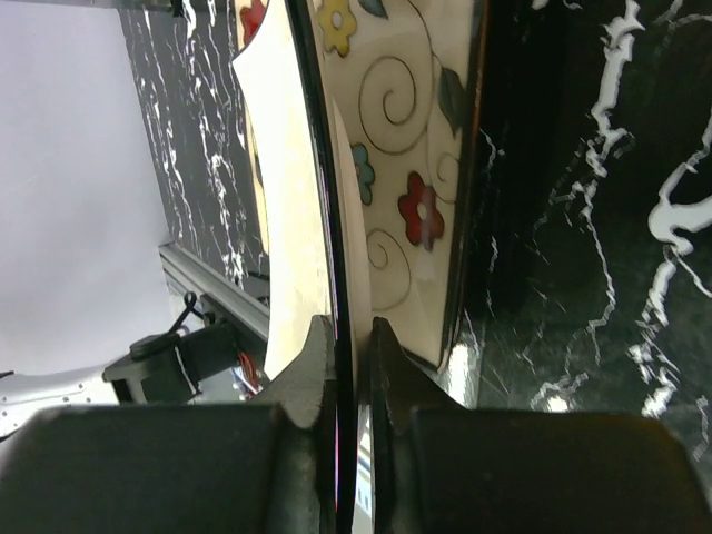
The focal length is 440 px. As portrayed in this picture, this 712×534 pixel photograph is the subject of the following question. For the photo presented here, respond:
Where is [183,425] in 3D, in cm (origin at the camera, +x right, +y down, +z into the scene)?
(-1.4, 1.2, 3.3)

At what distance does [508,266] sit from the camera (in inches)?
8.69

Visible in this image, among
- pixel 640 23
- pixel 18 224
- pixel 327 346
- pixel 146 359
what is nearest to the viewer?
pixel 327 346

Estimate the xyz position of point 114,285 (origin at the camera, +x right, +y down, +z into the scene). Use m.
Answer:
(-0.428, 0.024, 0.752)

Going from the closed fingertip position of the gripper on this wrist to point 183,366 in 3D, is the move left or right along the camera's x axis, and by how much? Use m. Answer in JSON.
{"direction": "left", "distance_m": 0.205}

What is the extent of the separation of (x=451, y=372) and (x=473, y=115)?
0.541 feet

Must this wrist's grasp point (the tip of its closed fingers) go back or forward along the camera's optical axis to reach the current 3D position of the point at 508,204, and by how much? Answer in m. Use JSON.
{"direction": "forward", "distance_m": 0.061}

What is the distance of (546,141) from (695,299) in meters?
0.08

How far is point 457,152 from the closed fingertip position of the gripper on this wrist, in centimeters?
8.9

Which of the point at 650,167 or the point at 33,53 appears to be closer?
the point at 650,167

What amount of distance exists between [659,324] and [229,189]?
0.40 meters

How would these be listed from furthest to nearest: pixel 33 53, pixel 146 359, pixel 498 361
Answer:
pixel 33 53
pixel 146 359
pixel 498 361

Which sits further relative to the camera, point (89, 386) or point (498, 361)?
point (89, 386)

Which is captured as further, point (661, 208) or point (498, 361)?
point (498, 361)

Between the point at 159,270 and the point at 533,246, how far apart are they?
0.74m

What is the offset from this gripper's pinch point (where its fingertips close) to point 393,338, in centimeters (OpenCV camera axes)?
(1.1, -0.1, -2.8)

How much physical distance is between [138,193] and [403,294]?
64.1 centimetres

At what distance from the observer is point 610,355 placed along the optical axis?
19.3cm

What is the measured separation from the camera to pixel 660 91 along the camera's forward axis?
0.15 metres

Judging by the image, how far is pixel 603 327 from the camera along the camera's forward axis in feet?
0.63

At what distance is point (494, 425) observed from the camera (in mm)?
33

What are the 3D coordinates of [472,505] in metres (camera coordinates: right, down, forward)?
(0.008, 0.017, 0.031)

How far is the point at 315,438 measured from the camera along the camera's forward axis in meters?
0.06

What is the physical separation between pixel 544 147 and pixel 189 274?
0.60 m

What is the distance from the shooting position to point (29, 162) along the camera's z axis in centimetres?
62.0

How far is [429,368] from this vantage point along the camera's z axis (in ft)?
0.78

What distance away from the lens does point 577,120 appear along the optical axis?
17.4cm
